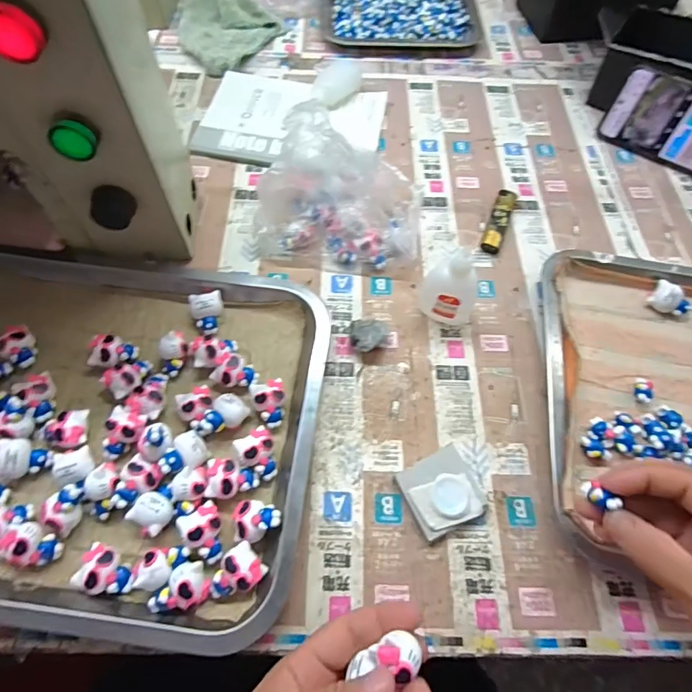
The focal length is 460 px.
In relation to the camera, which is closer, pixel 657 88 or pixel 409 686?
pixel 409 686

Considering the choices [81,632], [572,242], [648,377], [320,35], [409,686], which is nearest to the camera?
[409,686]

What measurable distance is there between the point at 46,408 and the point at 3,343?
0.067 m

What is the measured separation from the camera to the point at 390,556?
1.066 ft

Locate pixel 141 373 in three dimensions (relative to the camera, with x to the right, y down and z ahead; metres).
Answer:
(-0.159, 0.021, 0.357)

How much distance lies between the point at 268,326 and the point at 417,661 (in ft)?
0.836

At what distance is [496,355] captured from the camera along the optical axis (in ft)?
1.299

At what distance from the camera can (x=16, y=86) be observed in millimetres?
261

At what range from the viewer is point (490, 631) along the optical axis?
1.013 ft

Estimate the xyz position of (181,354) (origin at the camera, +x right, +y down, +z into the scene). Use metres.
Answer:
(-0.130, 0.006, 0.364)

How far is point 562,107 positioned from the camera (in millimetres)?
538

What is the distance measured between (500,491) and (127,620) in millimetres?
263

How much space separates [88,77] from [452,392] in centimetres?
33.1

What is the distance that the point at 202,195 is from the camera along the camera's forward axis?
0.456m

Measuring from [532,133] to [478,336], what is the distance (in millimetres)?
282

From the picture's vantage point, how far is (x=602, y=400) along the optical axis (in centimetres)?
37.9

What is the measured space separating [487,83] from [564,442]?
0.450m

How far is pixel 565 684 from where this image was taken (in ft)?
2.897

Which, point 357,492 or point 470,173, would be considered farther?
point 470,173

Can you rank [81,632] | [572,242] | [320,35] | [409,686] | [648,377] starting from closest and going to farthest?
[409,686] → [81,632] → [648,377] → [572,242] → [320,35]

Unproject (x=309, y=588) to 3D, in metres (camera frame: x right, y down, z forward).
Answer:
(-0.024, 0.158, 0.312)

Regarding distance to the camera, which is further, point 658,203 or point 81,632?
point 658,203

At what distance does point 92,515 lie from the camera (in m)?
0.323
